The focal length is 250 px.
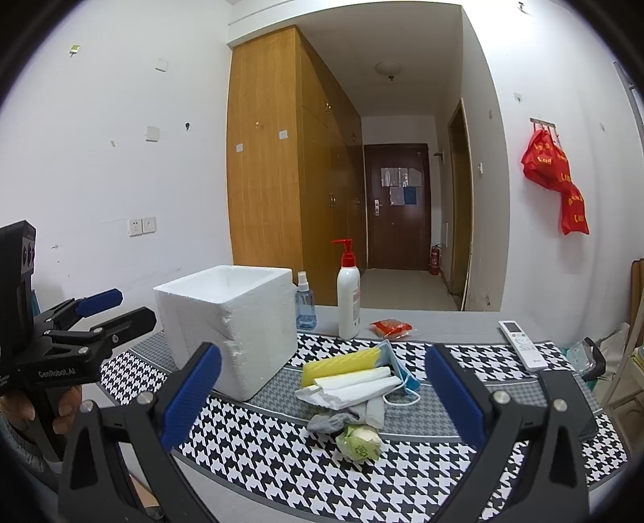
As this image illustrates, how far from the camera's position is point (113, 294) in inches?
7.44

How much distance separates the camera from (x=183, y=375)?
78 millimetres

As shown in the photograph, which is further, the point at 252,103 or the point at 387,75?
the point at 387,75

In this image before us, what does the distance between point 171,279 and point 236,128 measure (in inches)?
45.92

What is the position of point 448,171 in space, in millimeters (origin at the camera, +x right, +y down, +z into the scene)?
(1582, -1272, 2603)

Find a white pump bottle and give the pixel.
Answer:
(347, 295)

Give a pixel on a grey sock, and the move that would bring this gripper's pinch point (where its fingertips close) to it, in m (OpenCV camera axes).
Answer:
[342,418], offset (0.021, 0.120, 0.105)

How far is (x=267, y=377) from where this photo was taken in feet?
1.178

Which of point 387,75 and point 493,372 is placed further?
point 387,75

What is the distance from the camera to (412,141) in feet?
10.815

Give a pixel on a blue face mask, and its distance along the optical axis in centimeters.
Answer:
[397,368], 34.0 centimeters

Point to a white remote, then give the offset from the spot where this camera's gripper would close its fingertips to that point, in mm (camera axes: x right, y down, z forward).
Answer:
(522, 349), offset (372, 104, 201)

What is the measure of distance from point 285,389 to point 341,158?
2.539 meters

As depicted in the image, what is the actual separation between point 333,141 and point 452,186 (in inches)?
58.77

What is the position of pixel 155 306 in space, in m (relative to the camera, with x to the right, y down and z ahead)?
(-0.930, 0.184, 1.137)

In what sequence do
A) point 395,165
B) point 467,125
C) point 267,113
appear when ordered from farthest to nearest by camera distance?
point 395,165
point 467,125
point 267,113

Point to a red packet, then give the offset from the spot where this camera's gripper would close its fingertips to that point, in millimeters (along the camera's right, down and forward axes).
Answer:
[390,327], offset (137, 72, 350)

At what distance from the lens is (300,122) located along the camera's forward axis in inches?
56.65

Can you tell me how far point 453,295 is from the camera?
2.647 m

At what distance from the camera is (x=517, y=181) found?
95.7cm

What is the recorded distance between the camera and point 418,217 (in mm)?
3586

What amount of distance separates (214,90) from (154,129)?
0.654m

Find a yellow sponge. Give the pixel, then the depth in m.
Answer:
[341,363], 0.315 m
